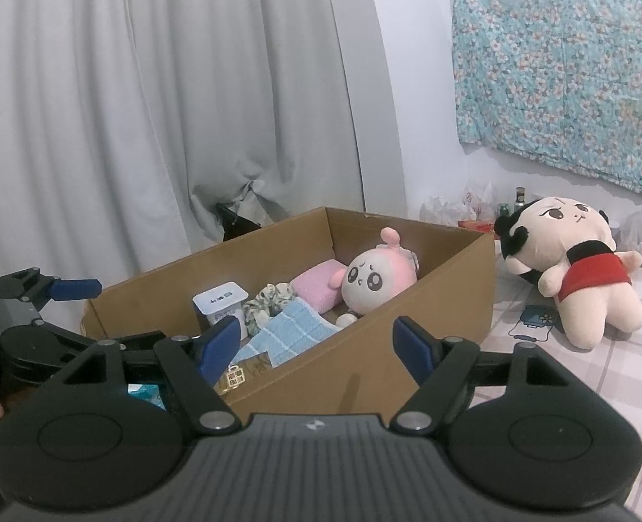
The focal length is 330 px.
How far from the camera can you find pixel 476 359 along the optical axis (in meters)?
0.082

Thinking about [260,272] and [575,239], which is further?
[260,272]

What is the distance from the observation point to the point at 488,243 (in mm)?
283

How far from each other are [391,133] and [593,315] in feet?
4.426

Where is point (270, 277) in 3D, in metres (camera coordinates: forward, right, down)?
(0.442, -0.068, 0.022)

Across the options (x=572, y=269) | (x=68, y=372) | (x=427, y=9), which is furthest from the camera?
(x=427, y=9)

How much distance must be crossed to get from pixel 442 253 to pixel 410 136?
50.00 inches

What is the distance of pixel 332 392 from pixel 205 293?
24.6cm

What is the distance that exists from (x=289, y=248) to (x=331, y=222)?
80 mm

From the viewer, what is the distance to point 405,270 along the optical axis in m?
0.355

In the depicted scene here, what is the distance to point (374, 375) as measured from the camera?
0.210 meters

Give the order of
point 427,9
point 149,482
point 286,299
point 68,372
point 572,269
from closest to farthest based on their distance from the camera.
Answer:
1. point 149,482
2. point 68,372
3. point 572,269
4. point 286,299
5. point 427,9

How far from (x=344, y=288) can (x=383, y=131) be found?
1.255m

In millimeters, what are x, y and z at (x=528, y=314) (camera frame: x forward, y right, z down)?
(310, 225, 61)

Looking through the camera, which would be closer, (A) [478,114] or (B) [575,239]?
(B) [575,239]

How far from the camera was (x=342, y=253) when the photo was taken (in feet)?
1.619

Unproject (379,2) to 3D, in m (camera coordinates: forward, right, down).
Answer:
(1.176, 0.277, -1.185)

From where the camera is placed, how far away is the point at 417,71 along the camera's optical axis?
139.4 cm

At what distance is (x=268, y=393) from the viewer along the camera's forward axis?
16.5 cm

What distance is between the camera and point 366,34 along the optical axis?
126.9cm

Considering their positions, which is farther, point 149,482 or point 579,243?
point 579,243

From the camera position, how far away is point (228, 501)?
3.8cm

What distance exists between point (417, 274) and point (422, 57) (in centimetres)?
150.1
